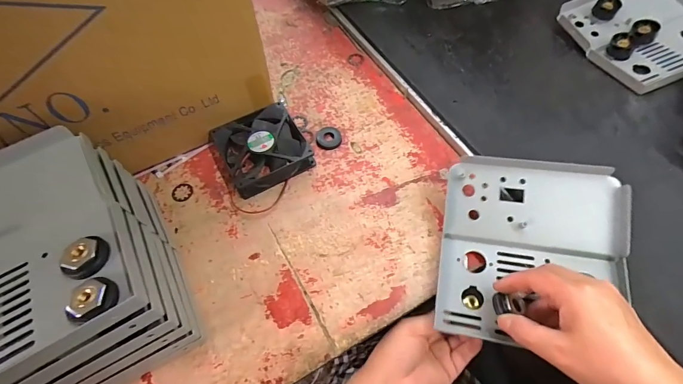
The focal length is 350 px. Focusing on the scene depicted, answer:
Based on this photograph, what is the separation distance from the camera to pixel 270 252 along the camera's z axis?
1.173 ft

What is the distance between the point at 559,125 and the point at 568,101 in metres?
0.049

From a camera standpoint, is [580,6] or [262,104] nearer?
[262,104]

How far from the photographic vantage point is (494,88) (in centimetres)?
45.6

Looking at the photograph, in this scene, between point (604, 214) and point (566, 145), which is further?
point (566, 145)

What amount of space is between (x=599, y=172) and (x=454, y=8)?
0.342m

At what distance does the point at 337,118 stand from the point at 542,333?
31.2 cm

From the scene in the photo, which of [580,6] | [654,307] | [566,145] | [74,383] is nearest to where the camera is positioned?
[74,383]

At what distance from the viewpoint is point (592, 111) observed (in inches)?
16.71

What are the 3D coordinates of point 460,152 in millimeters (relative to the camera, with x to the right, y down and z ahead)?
(140, -47, 420)

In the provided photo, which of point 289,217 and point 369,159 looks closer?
point 289,217

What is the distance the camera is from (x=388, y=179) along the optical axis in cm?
39.9

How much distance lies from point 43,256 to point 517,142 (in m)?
0.449

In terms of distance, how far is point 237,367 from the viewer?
306mm

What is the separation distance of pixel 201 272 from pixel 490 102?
0.386 metres

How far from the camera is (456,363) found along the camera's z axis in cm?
33.4

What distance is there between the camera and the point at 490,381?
47.1 centimetres

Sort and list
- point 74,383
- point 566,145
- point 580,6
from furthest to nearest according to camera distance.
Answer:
point 580,6, point 566,145, point 74,383

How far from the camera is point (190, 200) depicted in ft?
1.275

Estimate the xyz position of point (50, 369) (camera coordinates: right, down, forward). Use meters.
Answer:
(-0.177, 0.108, 0.216)

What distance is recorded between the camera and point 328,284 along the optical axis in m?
0.341

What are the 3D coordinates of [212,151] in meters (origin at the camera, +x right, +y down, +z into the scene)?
(-0.152, -0.048, 0.419)

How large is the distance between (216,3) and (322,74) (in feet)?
0.588
